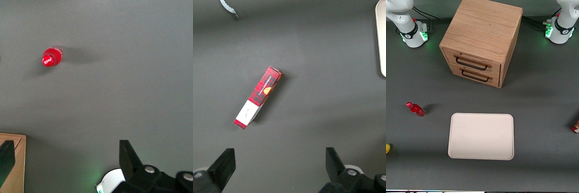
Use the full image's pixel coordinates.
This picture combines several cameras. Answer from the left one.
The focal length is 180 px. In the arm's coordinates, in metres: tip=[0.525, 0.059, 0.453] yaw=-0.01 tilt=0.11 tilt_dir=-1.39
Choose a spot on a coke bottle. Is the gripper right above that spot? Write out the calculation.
Coke bottle: pixel (51, 57)
Going straight down, the gripper lands at: (70, 65)
Offset right in the picture ≈ -0.041 m
Offset up in the picture ≈ 0.046 m
Picture right, in the arm's axes = (cos(yaw), sin(yaw)) = (cos(-0.01), sin(-0.01)) = (1.000, -0.010)
Picture up, in the arm's axes = (-sin(yaw), cos(yaw)) = (0.010, 1.000)
Move = offset right × picture right + offset up × picture up = -0.041 × (1.000, -0.010) + 0.046 × (0.010, 1.000) = (-0.041, 0.046) m
Target = tip + move = (0.525, 0.059) + (-0.041, 0.046) = (0.484, 0.105) m
Length of the move = √((-0.041)² + 0.046²) = 0.062 m
Lined up (within 0.02 m)? 0.062 ≥ 0.02, so no
